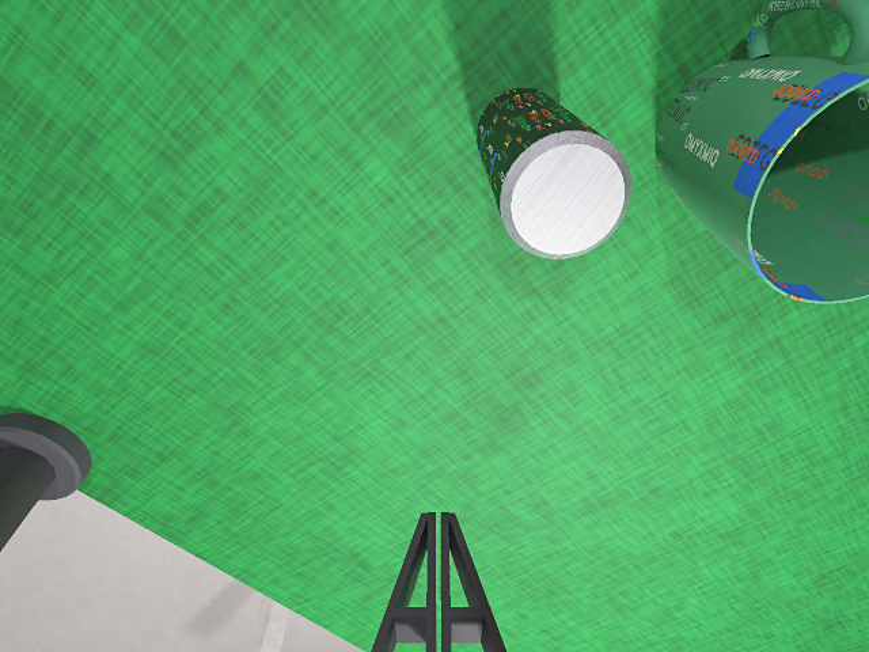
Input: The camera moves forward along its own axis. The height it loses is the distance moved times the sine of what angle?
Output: approximately 58 degrees
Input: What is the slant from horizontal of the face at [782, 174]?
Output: approximately 83 degrees
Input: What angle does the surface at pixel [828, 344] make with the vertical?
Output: approximately 90 degrees
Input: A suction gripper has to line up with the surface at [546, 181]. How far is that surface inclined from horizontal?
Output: approximately 0 degrees
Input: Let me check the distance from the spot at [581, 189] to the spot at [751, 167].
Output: approximately 7.6cm
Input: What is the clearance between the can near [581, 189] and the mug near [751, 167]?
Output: approximately 5.2cm
